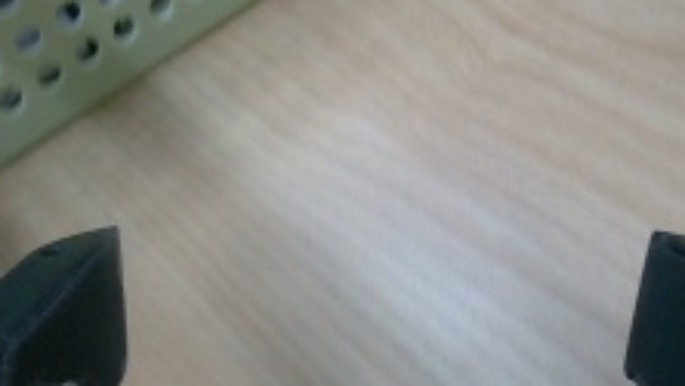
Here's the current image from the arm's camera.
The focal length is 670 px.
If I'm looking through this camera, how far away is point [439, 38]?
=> About 0.239 meters.
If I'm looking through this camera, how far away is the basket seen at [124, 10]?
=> About 0.223 meters.
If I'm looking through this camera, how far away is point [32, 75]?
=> About 0.212 meters.
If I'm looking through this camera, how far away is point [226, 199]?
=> About 0.205 meters.
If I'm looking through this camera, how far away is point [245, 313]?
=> About 0.180 meters.
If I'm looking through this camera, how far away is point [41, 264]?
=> About 0.078 meters.
